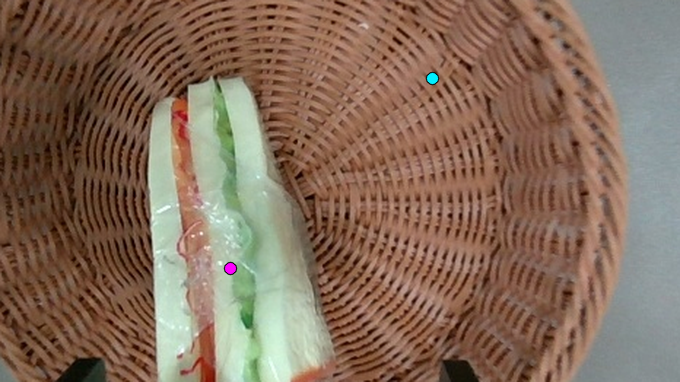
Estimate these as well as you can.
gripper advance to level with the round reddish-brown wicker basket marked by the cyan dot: 10.9 centimetres.
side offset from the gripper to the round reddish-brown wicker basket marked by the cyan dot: Right 6.4 centimetres.
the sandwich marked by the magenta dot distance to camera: 20.0 centimetres.
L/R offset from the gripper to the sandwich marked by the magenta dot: Left 1.9 centimetres.
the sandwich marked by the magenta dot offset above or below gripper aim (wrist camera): Up 1.7 centimetres.
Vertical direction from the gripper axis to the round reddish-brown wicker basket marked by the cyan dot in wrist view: Up.
